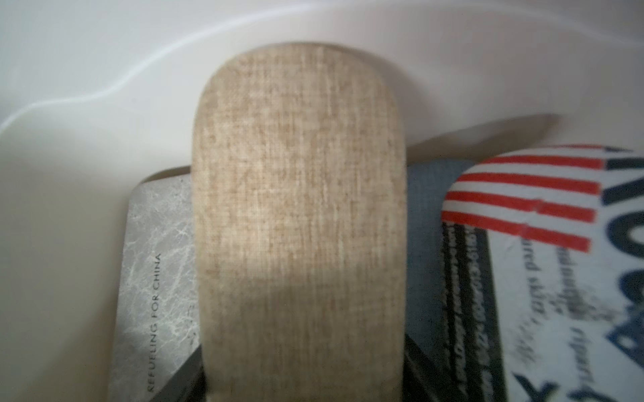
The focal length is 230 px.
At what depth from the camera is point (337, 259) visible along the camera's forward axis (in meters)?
0.066

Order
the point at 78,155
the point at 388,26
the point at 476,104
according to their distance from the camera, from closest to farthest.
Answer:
the point at 388,26 < the point at 476,104 < the point at 78,155

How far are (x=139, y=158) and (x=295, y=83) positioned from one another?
11.3 centimetres

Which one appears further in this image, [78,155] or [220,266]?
[78,155]

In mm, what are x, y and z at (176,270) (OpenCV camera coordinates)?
(-79, 37, 131)

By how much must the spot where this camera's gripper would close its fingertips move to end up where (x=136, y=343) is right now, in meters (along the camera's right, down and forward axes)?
(-0.102, 0.025, 0.034)

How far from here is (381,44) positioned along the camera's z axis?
6.2 cm

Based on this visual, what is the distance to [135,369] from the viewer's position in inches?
5.00

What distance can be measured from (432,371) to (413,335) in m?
0.018

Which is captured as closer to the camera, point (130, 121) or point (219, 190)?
point (219, 190)

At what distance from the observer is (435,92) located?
2.95 inches

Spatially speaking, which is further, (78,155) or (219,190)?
(78,155)

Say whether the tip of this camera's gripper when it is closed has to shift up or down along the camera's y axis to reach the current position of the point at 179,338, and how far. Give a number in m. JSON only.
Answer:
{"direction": "down", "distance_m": 0.019}

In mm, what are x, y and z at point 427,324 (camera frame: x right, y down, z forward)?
(48, 47, 93)

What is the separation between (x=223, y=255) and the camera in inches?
2.58

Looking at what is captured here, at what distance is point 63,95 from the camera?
80 mm

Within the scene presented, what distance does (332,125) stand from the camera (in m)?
0.061

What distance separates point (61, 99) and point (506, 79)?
5.95 inches

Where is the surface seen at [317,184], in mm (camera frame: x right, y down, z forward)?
(1, -5, 62)

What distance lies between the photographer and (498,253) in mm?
71

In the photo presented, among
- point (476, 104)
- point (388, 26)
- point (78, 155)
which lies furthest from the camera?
point (78, 155)

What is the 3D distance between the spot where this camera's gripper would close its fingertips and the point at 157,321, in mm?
96

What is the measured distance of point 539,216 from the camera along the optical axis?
67 millimetres

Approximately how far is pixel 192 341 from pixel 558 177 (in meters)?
0.169

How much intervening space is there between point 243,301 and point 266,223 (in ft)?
0.079

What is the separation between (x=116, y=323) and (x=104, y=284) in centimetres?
2.3

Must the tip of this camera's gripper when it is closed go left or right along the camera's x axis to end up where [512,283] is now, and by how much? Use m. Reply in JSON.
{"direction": "right", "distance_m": 0.058}
